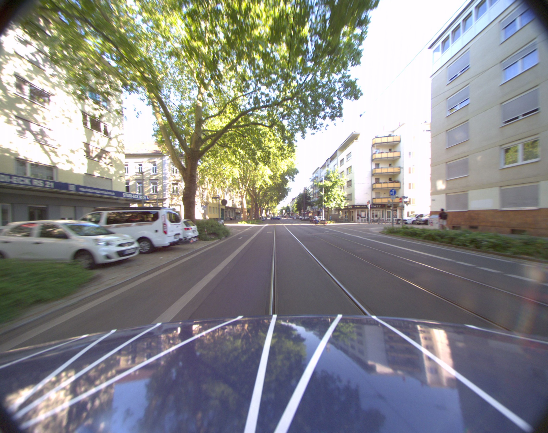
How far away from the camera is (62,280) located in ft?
14.1

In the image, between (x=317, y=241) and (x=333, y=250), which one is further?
(x=317, y=241)

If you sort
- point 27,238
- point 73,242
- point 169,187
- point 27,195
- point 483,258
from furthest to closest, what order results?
1. point 169,187
2. point 27,195
3. point 483,258
4. point 27,238
5. point 73,242

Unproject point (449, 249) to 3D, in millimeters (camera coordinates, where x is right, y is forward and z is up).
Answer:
(8805, 9731, -1572)

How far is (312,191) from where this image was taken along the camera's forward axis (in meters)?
72.2

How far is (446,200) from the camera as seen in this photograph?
16.9 m

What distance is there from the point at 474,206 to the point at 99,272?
2247 centimetres

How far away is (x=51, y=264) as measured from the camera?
5602 millimetres

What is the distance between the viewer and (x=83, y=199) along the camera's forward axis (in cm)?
1626

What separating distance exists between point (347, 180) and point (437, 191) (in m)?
23.0

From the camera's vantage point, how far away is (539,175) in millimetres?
10930

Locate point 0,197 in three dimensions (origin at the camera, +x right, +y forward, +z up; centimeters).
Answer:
(-1679, 1176, 128)

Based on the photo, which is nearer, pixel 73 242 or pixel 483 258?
pixel 73 242

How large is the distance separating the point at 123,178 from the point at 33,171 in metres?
7.77

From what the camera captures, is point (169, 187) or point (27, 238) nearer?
point (27, 238)

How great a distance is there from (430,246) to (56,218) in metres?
25.8

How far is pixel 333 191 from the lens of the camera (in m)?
34.6

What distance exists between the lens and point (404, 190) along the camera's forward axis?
3371cm

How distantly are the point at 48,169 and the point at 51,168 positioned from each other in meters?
0.36

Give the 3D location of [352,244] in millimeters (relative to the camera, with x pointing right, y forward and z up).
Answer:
(4411, 10975, -1447)

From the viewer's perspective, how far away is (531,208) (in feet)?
37.3

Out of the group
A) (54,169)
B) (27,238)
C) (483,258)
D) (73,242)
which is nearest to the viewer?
(73,242)

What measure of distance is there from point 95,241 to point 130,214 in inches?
99.2
